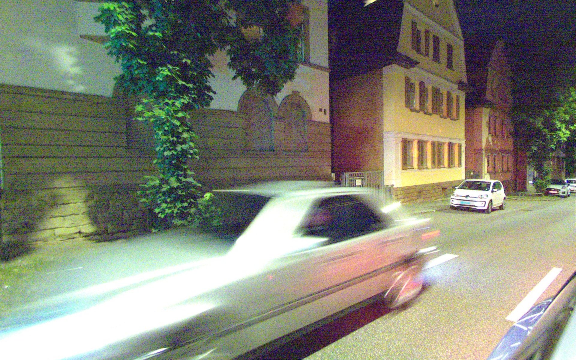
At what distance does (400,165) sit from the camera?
48.8 feet

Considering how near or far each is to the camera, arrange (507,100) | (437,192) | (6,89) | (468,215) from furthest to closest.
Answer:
1. (507,100)
2. (437,192)
3. (468,215)
4. (6,89)

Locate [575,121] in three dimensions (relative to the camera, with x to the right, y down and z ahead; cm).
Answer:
(2152, -390, 2201)

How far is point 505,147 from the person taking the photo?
2643 cm

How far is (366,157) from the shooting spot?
52.3ft

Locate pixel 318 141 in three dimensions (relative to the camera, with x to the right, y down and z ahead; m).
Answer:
(1.26, -1.26, 11.02)

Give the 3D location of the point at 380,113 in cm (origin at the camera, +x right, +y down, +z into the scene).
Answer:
(492, -311, 1519)

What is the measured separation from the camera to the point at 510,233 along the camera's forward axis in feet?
26.7

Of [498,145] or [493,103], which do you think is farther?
[498,145]

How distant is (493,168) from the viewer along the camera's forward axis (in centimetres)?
2458

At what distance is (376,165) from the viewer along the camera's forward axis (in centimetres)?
1547

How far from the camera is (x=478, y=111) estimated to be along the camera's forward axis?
76.5 feet

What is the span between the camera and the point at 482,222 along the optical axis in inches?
403

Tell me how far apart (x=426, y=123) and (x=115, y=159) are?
51.1 ft

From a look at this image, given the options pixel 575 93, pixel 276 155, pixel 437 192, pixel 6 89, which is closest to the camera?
pixel 6 89

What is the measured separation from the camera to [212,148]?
8.28 meters

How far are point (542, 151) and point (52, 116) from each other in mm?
29338

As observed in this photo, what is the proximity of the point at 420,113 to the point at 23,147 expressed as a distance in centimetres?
1642

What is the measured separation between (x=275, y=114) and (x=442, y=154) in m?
12.7

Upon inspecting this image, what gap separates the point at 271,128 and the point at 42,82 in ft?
19.1

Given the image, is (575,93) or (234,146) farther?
(575,93)

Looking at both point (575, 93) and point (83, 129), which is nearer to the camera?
point (83, 129)

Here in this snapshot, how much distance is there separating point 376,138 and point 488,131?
1406 centimetres
